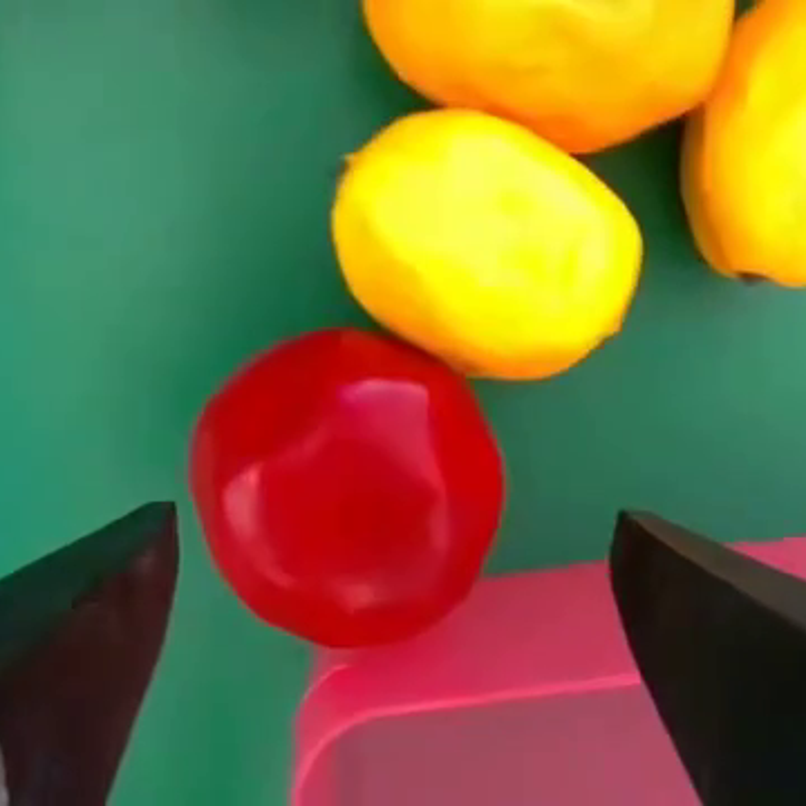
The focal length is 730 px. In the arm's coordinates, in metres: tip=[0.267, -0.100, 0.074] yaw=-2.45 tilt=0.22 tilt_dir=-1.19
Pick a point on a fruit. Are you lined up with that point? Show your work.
Fruit: at (345, 462)
Going straight down, the gripper lands at: (371, 497)
Gap right in the image ~ -0.005 m
Gap up in the image ~ 0.007 m
Image right, in the arm's axes = (cos(yaw), sin(yaw)) = (cos(-2.45), sin(-2.45)) = (-0.770, -0.638)
Image up, in the arm's axes = (-sin(yaw), cos(yaw)) = (0.638, -0.770)
Move = gap right * image right + gap up * image up = -0.005 * (-0.770, -0.638) + 0.007 * (0.638, -0.770) = (0.008, -0.002) m
Target = tip + move = (0.267, -0.100) + (0.008, -0.002) = (0.275, -0.102) m
Distance to move = sqrt(0.008**2 + (-0.002)**2) = 0.008 m
Lined up (within 0.02 m)? 0.008 < 0.02, so yes
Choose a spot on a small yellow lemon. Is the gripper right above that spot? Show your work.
Small yellow lemon: at (484, 231)
Going straight down, the gripper lands at: (371, 497)
Gap right in the image ~ 0.024 m
Gap up in the image ~ 0.049 m
Image right, in the arm's axes = (cos(yaw), sin(yaw)) = (cos(-2.45), sin(-2.45)) = (-0.770, -0.638)
Image up, in the arm's axes = (-sin(yaw), cos(yaw)) = (0.638, -0.770)
Move = gap right * image right + gap up * image up = 0.024 * (-0.770, -0.638) + 0.049 * (0.638, -0.770) = (0.013, -0.053) m
Target = tip + move = (0.267, -0.100) + (0.013, -0.053) = (0.280, -0.153) m
Distance to move = sqrt(0.013**2 + (-0.053)**2) = 0.055 m
Lined up (within 0.02 m)? 0.055 >= 0.02, so no
